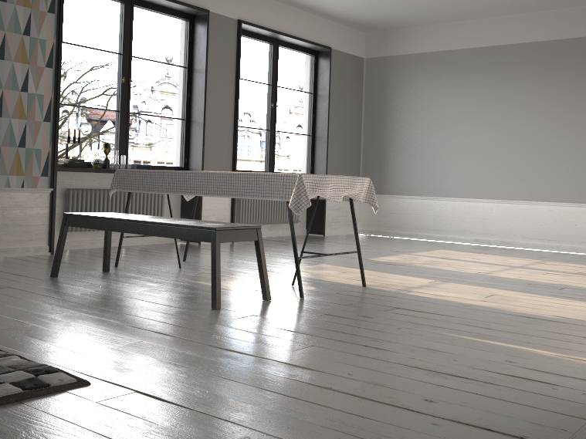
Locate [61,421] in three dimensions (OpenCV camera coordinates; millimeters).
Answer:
(-679, 592, 2091)

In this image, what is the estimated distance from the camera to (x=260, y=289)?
4643 mm

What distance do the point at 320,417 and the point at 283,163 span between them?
54332 millimetres

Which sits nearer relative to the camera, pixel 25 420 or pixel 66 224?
pixel 25 420

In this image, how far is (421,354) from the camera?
300 cm

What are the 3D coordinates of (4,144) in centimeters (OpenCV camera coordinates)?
(-246, -64, 594)

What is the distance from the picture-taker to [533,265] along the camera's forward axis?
259 inches

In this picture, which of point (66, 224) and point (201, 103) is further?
point (201, 103)

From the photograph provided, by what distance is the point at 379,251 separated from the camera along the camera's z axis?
761 centimetres

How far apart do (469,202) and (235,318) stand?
237 inches

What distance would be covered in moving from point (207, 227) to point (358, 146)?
6341 mm

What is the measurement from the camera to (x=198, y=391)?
239 cm

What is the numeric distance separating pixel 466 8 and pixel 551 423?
23.4 feet

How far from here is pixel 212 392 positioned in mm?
2400

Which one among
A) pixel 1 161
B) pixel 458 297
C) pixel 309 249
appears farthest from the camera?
pixel 309 249

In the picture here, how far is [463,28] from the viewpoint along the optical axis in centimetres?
901

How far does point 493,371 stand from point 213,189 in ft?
8.42

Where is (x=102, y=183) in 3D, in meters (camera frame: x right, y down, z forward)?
(-1.94, -0.37, 7.05)

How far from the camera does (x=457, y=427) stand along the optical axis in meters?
2.10

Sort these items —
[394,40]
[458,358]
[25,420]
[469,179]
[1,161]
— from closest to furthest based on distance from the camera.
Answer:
1. [25,420]
2. [458,358]
3. [1,161]
4. [469,179]
5. [394,40]

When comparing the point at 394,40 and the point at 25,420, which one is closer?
the point at 25,420

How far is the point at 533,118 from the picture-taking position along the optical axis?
332 inches

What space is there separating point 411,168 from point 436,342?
6.56 metres
